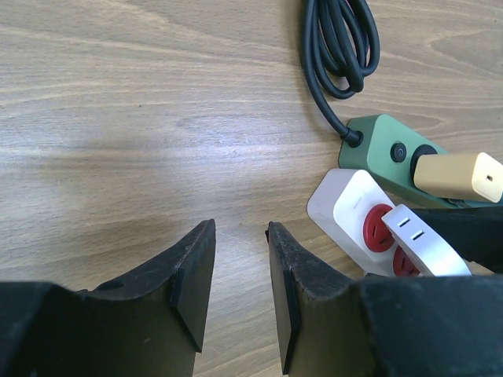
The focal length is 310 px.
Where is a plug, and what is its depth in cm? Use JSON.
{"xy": [472, 176], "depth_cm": 19.7}
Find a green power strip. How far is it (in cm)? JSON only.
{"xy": [383, 131], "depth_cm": 22.4}
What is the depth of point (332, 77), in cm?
23.6
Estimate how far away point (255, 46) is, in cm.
20.4
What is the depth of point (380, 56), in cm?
25.9
